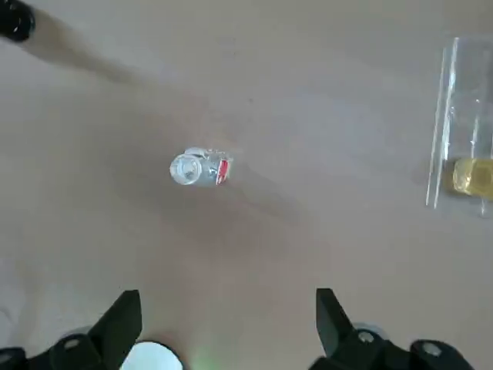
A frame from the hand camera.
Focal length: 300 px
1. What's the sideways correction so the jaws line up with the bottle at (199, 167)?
6.0 cm to the left
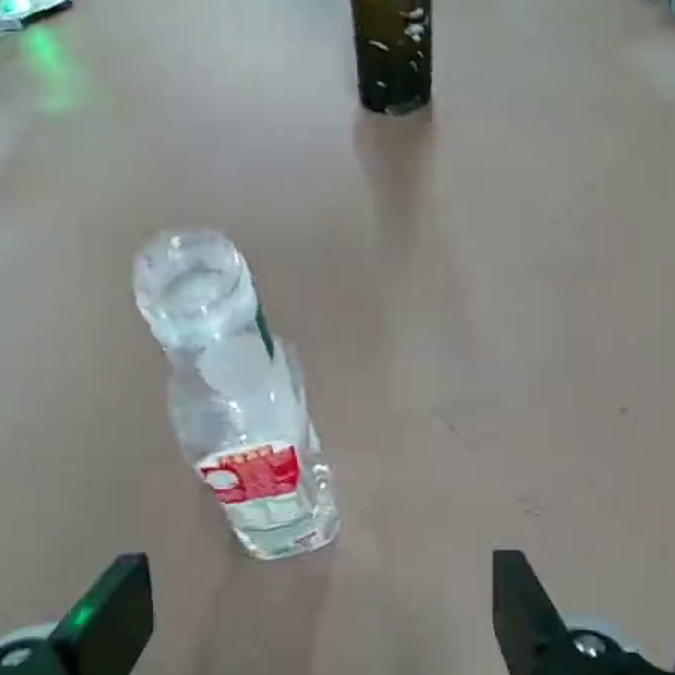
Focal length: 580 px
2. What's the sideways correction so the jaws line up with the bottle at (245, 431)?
3.8 cm to the left
